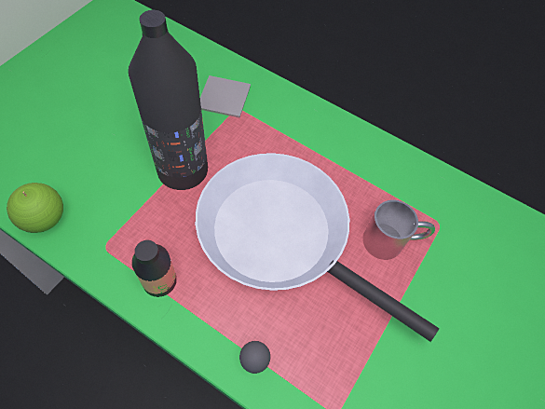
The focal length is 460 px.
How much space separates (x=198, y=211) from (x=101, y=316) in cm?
89.4

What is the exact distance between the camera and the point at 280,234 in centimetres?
75.0

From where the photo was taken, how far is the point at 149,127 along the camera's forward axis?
0.65 metres

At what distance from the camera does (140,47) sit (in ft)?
1.85

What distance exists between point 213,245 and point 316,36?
1.65 m

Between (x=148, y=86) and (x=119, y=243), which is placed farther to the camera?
(x=119, y=243)

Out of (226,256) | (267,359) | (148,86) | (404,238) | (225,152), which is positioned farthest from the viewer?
(225,152)

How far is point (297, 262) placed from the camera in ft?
2.39

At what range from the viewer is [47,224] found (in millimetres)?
701

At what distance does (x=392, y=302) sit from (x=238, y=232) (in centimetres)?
26.2

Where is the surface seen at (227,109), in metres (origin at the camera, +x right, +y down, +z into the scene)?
(-0.084, -0.179, 0.872)

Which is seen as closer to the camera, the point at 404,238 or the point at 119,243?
the point at 404,238

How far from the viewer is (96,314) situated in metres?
1.44

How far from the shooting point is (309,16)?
2183mm

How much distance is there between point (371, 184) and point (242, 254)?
26.3 cm

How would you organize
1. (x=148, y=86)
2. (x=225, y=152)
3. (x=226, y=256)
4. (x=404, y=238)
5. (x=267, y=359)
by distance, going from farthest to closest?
(x=225, y=152)
(x=226, y=256)
(x=404, y=238)
(x=267, y=359)
(x=148, y=86)

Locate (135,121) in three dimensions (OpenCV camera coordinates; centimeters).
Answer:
(-25.2, -15.3, 85.4)

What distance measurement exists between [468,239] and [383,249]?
0.17 metres

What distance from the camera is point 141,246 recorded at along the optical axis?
1.998 ft

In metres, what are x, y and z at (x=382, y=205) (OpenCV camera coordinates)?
(0.167, 0.001, 0.705)

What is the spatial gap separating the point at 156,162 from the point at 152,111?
0.14 metres

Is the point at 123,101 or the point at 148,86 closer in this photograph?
the point at 148,86

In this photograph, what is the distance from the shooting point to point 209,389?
4.421ft
